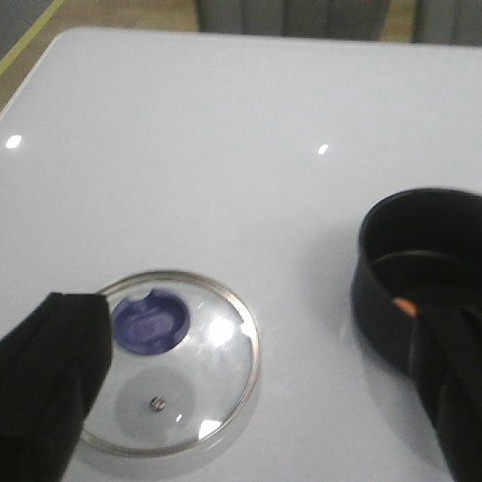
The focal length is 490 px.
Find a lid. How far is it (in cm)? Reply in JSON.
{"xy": [182, 376], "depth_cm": 40.0}
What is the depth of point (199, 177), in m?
0.571
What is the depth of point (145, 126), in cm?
63.5
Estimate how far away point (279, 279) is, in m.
0.473
